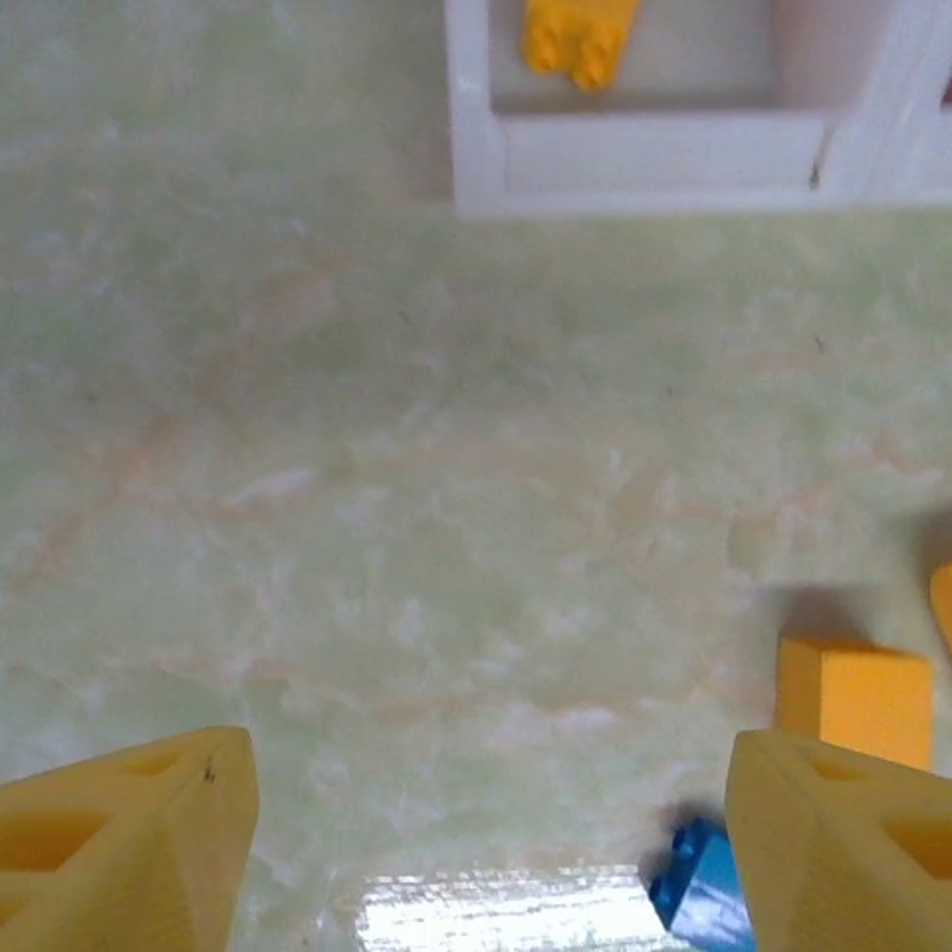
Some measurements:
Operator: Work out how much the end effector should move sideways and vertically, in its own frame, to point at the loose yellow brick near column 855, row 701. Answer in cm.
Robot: Right by 10.2 cm, then down by 8.8 cm
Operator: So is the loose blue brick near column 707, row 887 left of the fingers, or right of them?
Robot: Right
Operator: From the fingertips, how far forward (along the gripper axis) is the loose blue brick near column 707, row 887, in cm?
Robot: 7.1 cm
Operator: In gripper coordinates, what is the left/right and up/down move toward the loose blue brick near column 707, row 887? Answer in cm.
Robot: Right by 6.3 cm, then down by 14.3 cm
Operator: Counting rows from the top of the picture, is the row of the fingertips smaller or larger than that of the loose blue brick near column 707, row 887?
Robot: Smaller
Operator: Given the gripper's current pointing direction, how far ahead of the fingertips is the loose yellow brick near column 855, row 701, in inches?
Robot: 3.6 in
